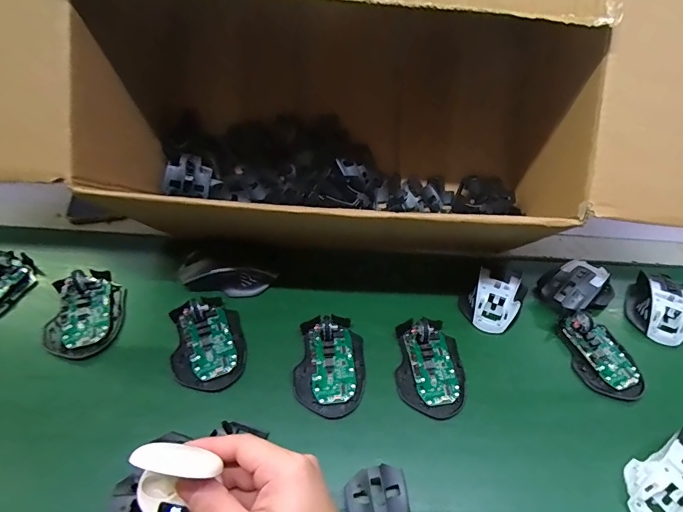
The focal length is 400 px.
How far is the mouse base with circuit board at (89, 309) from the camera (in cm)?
46.2
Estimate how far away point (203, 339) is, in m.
0.43
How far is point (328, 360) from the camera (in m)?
0.43
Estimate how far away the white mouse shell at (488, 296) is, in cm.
50.1
